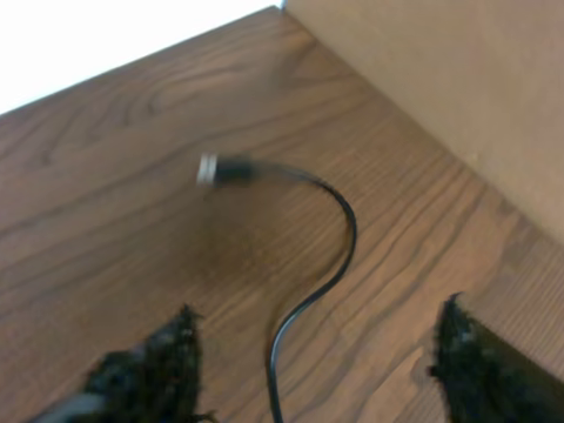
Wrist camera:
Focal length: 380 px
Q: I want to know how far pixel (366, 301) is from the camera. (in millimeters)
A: About 265 millimeters
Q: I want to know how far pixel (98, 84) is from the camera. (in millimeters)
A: About 348 millimeters
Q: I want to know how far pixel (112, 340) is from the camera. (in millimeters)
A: About 243 millimeters
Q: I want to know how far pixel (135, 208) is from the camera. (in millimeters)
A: About 290 millimeters
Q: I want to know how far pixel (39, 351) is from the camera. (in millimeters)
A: About 238 millimeters
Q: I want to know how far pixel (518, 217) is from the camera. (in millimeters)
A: About 310 millimeters
